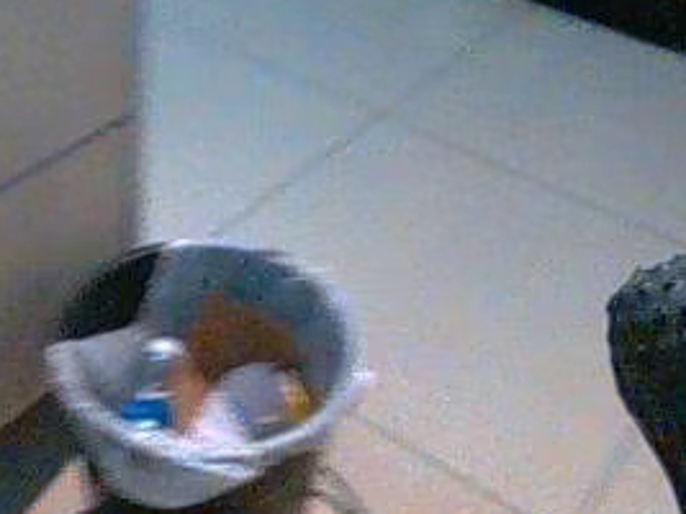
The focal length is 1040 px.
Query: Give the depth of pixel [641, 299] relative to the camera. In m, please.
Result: I'd say 0.102 meters.
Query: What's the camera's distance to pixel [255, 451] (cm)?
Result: 74.4 centimeters.
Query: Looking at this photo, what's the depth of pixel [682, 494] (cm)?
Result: I'd estimate 9.8 centimeters.
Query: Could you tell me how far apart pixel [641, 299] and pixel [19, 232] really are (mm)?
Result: About 772 millimeters apart.
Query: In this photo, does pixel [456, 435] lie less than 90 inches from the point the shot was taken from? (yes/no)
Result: Yes.
